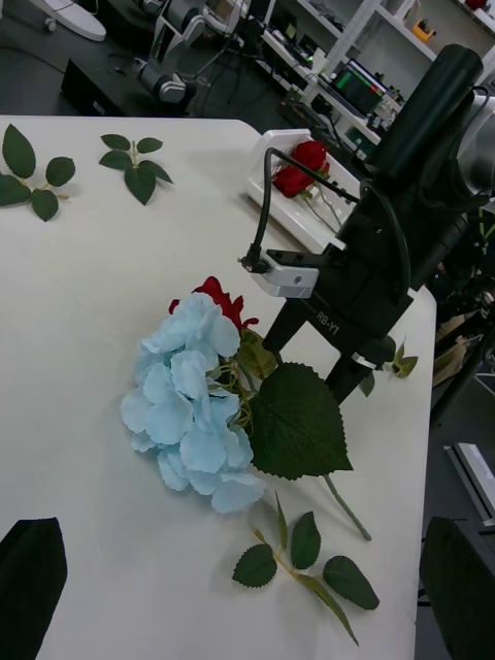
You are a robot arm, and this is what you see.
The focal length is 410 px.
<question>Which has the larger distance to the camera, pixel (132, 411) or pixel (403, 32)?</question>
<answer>pixel (403, 32)</answer>
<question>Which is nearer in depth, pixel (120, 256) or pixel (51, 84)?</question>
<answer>pixel (120, 256)</answer>
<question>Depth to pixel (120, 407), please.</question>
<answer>32.6 cm</answer>
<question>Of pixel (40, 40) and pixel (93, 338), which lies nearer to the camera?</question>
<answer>pixel (93, 338)</answer>
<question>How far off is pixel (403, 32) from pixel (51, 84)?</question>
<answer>418.1 cm</answer>
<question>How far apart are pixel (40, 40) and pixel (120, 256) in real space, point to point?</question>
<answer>289.0 cm</answer>
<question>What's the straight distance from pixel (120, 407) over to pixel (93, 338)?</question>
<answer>8.4 cm</answer>
